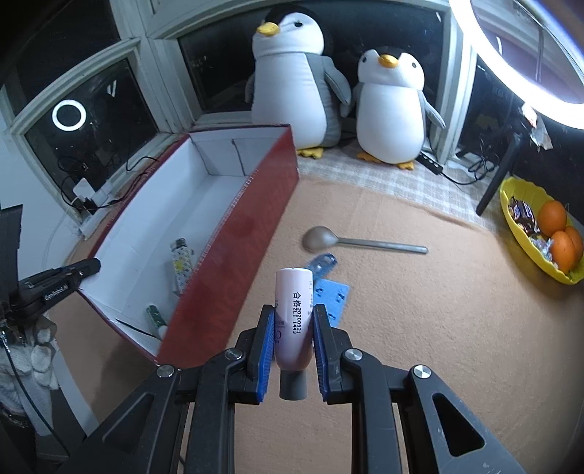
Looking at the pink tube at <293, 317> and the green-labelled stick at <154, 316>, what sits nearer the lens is the pink tube.
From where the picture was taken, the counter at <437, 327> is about 0.209 meters away.
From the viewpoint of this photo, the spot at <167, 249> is 0.318 meters away.
